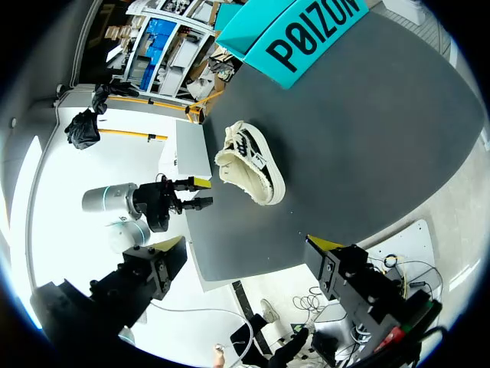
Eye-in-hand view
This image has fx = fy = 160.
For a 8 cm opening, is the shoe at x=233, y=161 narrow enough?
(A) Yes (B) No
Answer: B
